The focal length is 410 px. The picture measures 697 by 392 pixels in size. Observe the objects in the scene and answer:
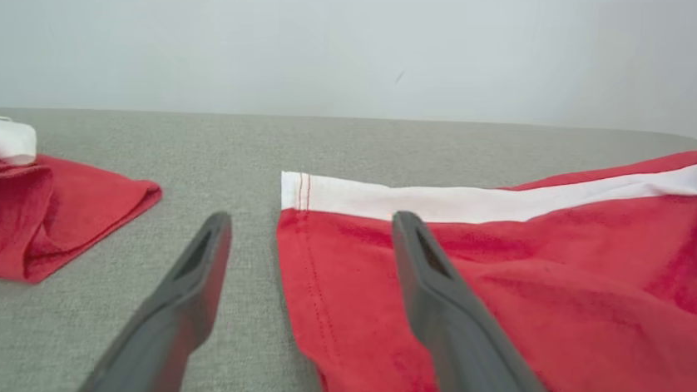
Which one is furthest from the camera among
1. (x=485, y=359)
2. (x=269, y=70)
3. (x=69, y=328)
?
(x=269, y=70)

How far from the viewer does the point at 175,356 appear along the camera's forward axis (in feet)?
0.233

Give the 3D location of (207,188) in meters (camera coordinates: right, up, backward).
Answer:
(-0.090, 0.005, -0.249)

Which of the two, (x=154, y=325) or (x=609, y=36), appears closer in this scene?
(x=154, y=325)

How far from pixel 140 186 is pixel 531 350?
208mm

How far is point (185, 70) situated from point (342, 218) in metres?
0.372

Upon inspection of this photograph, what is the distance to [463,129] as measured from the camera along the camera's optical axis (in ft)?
1.396

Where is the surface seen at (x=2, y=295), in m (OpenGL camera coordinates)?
(-0.151, -0.044, -0.160)

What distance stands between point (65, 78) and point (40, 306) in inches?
15.84

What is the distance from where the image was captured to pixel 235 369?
15.9 cm

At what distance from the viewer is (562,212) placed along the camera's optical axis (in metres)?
0.244

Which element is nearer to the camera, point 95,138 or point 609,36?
point 95,138

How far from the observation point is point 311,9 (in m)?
0.491

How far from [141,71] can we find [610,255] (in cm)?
49.5

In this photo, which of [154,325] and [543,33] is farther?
[543,33]

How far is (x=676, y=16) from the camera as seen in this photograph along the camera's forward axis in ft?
2.113

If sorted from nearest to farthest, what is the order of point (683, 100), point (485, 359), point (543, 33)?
point (485, 359), point (543, 33), point (683, 100)

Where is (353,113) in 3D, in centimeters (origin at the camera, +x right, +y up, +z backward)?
(0.5, 11.8, -58.5)

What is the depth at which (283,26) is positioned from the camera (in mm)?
492

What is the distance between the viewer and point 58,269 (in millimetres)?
177

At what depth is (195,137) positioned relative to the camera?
309 mm

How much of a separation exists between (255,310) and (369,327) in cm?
5.1

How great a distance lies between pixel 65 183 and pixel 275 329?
0.487 ft
